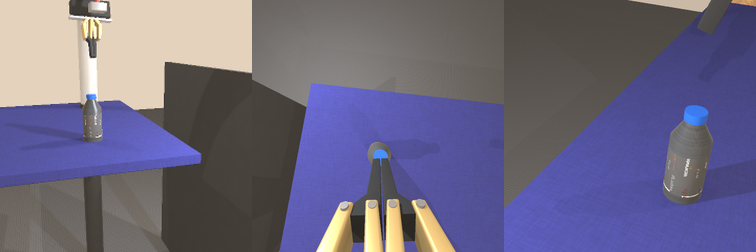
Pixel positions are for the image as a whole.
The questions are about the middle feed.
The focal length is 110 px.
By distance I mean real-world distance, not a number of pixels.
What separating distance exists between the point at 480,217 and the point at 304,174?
0.58 meters

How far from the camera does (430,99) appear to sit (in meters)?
0.40

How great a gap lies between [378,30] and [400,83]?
2.606 feet

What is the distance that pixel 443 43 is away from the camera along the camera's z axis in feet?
4.82

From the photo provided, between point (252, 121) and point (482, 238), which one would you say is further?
point (252, 121)

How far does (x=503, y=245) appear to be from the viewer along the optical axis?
34.4cm

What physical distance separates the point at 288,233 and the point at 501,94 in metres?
2.30

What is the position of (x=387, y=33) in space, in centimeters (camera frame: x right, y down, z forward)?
(12.4, -123.4, 144.2)

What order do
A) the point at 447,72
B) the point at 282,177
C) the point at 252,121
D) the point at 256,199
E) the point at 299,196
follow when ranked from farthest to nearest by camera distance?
the point at 447,72, the point at 282,177, the point at 256,199, the point at 252,121, the point at 299,196

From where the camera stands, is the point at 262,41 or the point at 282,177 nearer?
the point at 282,177

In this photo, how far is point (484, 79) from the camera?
4.689 ft

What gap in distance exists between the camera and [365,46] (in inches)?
55.14

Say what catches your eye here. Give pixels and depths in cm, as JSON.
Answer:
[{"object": "bottle", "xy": [379, 152], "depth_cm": 22.4}]

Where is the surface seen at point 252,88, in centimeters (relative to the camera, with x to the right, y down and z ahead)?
(-49.5, -14.6, 42.3)

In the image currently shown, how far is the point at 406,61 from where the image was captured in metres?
1.40

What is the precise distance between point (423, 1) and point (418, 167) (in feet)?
7.63

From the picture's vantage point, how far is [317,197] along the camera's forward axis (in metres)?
0.33

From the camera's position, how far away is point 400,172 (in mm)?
357
